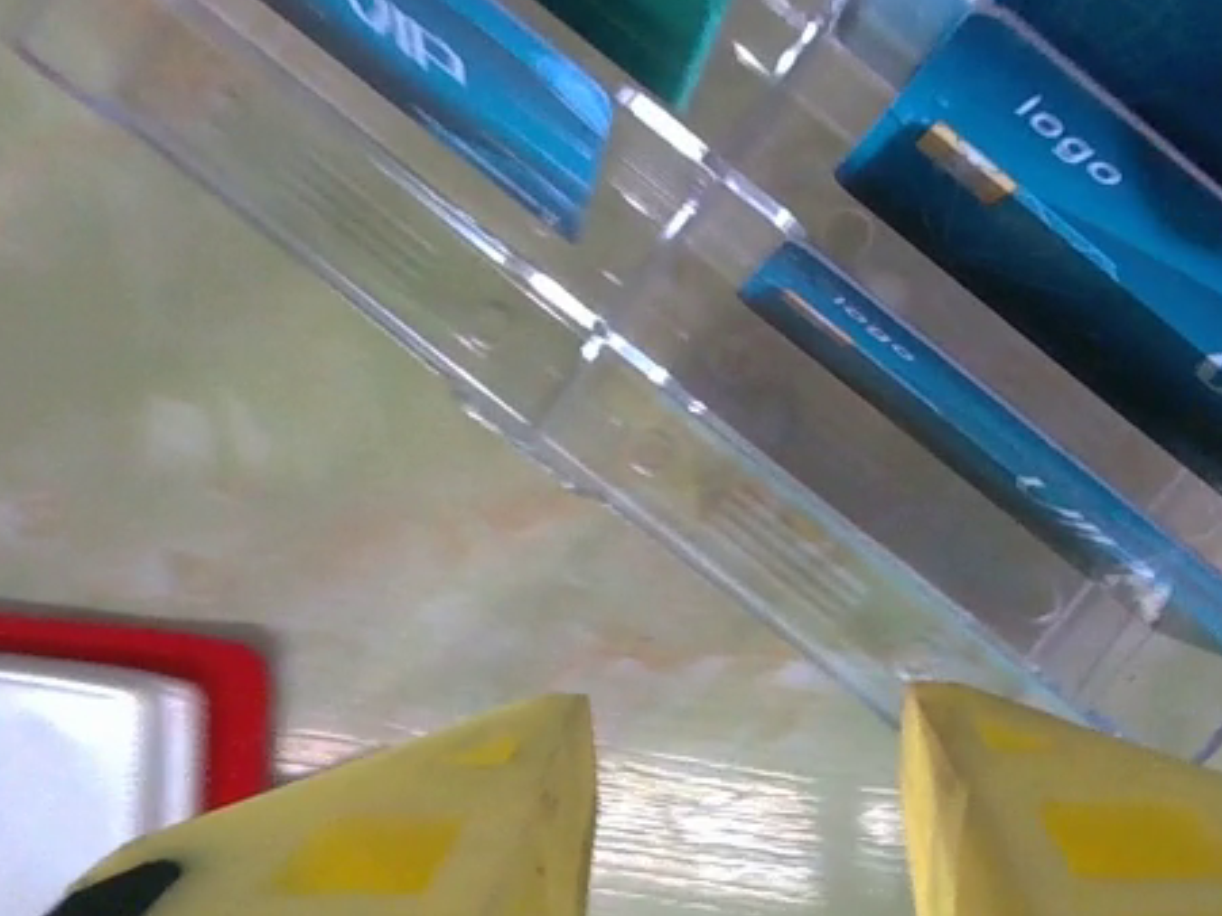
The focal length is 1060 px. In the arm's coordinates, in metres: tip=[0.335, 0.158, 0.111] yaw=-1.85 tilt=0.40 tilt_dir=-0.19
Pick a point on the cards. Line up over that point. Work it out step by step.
Cards: at (1207, 380)
Spot straight below the gripper: (764, 508)
Gap right in the picture ≈ 0.052 m
Gap up in the picture ≈ 0.028 m
Picture right, in the arm's axes = (cos(yaw), sin(yaw)) = (cos(-1.85), sin(-1.85)) = (-0.276, -0.961)
Picture up, in the arm's axes = (-sin(yaw), cos(yaw)) = (0.961, -0.276)
Move = gap right × picture right + gap up × picture up = 0.052 × (-0.276, -0.961) + 0.028 × (0.961, -0.276) = (0.013, -0.058) m
New position = tip + move = (0.335, 0.158) + (0.013, -0.058) = (0.348, 0.100) m
Distance to move = √(0.013² + (-0.058)²) = 0.059 m
Lined up before the move (within 0.02 m)? 0.059 ≥ 0.02, so no
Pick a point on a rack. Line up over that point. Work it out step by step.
Rack: at (638, 437)
Spot straight below the gripper: (764, 508)
Gap right in the picture ≈ -0.023 m
Gap up in the picture ≈ 0.014 m
Picture right, in the arm's axes = (cos(yaw), sin(yaw)) = (cos(-1.85), sin(-1.85)) = (-0.276, -0.961)
Picture up, in the arm's axes = (-sin(yaw), cos(yaw)) = (0.961, -0.276)
Move = gap right × picture right + gap up × picture up = -0.023 × (-0.276, -0.961) + 0.014 × (0.961, -0.276) = (0.020, 0.018) m
New position = tip + move = (0.335, 0.158) + (0.020, 0.018) = (0.355, 0.176) m
Distance to move = √(0.020² + 0.018²) = 0.027 m
Lined up before the move (within 0.02 m)? 0.027 ≥ 0.02, so no
